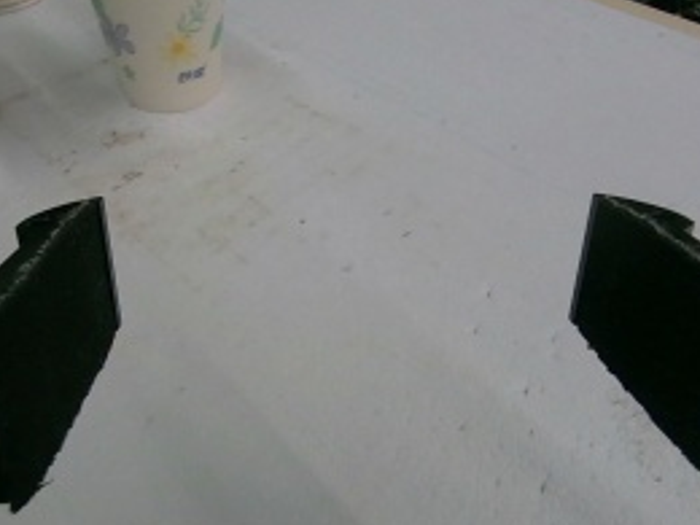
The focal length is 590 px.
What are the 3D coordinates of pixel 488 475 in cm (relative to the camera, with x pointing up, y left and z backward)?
(-6.6, -4.2, -18.5)

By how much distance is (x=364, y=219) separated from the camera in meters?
0.255

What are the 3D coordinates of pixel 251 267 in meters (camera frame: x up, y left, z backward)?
(-0.002, 0.040, -0.232)

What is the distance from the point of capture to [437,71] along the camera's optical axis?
344mm

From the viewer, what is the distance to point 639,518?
181 millimetres

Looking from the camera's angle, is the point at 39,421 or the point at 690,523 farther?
the point at 690,523

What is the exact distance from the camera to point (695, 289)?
82mm

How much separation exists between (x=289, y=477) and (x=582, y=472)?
0.300 feet

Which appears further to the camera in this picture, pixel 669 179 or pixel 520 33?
pixel 520 33

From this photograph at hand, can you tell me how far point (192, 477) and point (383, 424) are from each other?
0.063 meters

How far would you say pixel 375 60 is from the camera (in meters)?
0.347

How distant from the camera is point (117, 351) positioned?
200mm

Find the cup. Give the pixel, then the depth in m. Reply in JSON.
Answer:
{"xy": [162, 20], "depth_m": 0.255}

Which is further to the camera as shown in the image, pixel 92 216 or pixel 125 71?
pixel 125 71

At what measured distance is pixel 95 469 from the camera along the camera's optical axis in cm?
17.2

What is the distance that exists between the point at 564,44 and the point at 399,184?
0.596ft

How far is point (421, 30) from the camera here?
37.7 cm

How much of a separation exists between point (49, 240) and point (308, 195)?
18.4 cm
